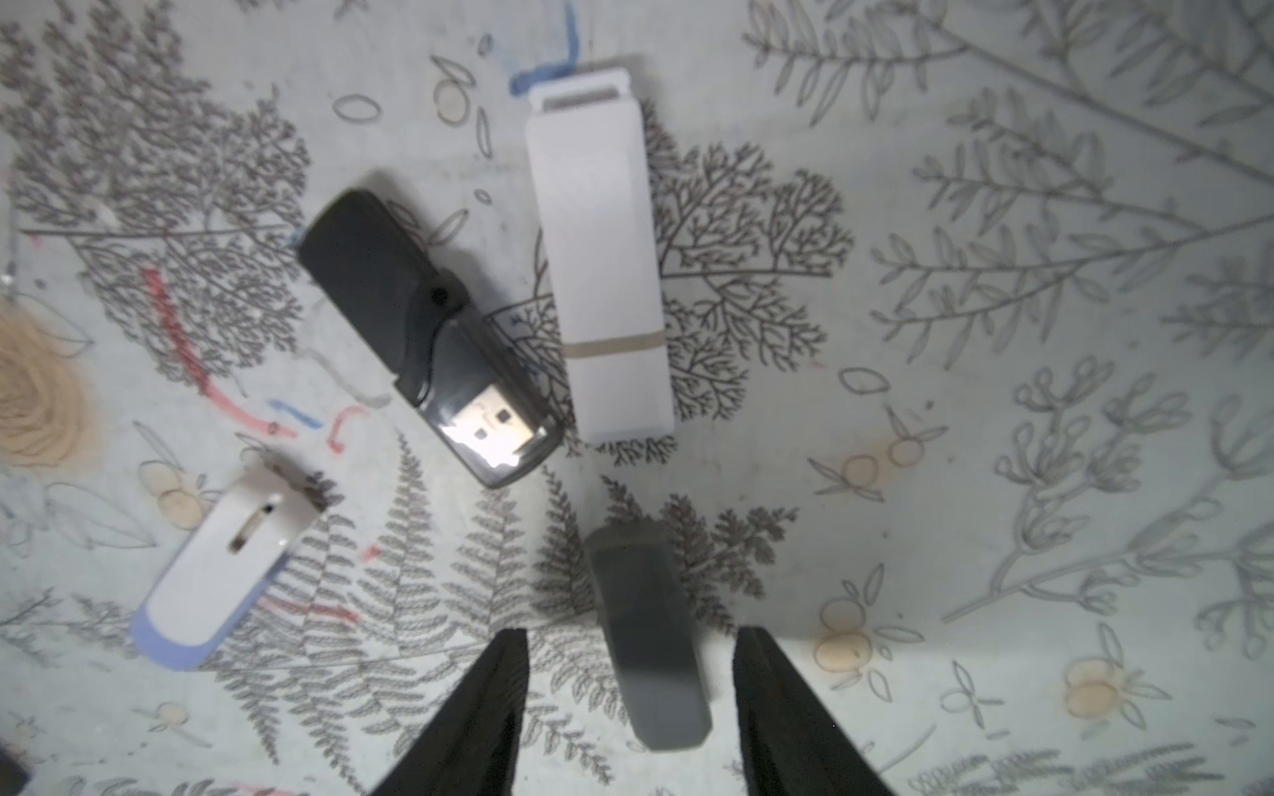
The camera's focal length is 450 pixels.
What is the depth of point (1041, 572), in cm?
9.4
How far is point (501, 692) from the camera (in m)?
0.078
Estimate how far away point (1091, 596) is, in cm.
9.5
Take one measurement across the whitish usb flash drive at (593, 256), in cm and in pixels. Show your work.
Real size ≈ 1.8 cm
Endpoints: (548, 263), (654, 249)
Apparent size = √((654 - 548)² + (263 - 249)²) = 107 px
